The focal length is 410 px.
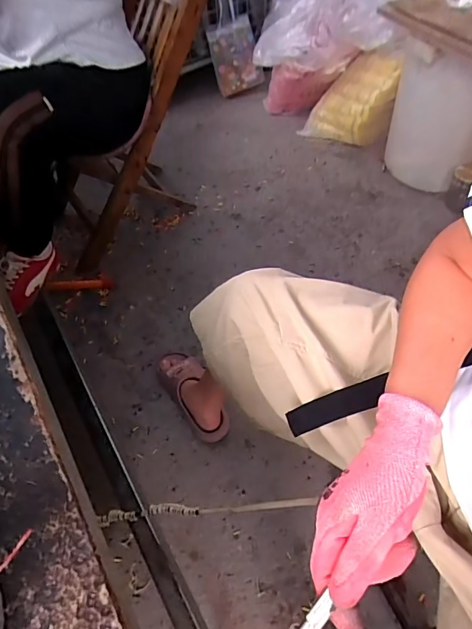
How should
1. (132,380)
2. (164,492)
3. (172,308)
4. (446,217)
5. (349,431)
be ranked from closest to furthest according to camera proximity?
1. (349,431)
2. (164,492)
3. (132,380)
4. (172,308)
5. (446,217)

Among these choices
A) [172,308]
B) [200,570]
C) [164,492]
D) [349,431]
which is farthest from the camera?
[172,308]

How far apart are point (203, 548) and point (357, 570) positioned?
64.0 cm

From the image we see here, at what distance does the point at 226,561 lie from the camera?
2.626 feet

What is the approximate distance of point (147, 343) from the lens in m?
1.071

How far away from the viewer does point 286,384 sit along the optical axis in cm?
55.3

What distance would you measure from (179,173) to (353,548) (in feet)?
4.354

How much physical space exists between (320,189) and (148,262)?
60.1 cm

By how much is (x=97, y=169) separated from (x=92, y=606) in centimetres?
94.3

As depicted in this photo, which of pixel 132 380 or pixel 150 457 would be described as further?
pixel 132 380

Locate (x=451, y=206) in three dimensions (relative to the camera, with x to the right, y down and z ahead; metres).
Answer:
(0.661, -0.331, 1.267)

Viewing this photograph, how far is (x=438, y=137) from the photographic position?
3.718 ft

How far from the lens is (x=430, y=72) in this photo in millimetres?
1007

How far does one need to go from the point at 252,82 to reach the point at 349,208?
2.062ft

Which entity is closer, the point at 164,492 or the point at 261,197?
the point at 164,492

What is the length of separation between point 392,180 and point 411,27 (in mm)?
471

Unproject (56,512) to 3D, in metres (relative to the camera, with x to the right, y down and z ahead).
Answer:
(-0.156, 0.171, 0.357)

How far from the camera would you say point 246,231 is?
126.1 centimetres

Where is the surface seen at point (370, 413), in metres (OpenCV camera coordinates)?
(0.151, 0.112, 0.466)

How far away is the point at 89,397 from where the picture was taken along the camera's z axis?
841 mm

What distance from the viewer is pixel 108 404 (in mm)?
990

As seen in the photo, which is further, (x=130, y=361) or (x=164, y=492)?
(x=130, y=361)

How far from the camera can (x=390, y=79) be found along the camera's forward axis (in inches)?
48.75
